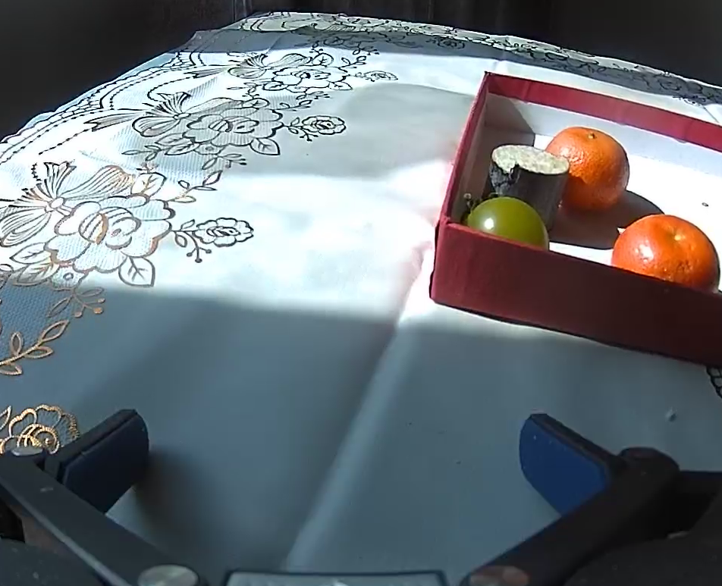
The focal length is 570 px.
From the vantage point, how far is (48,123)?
1.062ft

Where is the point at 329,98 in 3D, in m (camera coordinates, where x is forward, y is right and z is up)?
(0.361, -0.020, 0.129)

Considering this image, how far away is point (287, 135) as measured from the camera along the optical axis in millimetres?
304

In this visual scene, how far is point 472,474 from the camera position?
0.147 m

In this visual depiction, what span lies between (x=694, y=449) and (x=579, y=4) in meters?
1.223

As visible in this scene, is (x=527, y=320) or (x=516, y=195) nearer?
(x=527, y=320)

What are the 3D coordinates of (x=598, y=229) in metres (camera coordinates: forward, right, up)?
(0.244, 0.110, 0.029)

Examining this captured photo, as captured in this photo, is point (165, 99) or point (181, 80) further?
point (181, 80)

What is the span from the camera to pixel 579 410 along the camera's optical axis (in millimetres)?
166

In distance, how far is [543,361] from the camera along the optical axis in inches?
7.16

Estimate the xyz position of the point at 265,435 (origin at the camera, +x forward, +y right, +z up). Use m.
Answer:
(0.153, -0.027, -0.040)

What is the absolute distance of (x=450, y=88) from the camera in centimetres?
39.3

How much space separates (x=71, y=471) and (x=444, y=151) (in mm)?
256

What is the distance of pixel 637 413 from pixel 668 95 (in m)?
0.404

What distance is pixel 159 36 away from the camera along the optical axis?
0.643 metres

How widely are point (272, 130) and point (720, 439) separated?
269 mm

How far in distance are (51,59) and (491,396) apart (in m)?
0.692

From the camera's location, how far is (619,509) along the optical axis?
7.6 centimetres

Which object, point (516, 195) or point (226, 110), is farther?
point (226, 110)

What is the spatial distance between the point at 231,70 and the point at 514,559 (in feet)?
1.348

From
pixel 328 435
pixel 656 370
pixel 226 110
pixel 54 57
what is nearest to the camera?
pixel 328 435

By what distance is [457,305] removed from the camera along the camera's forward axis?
0.198 metres

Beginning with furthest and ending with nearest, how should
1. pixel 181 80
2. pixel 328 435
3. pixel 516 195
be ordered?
pixel 181 80 → pixel 516 195 → pixel 328 435
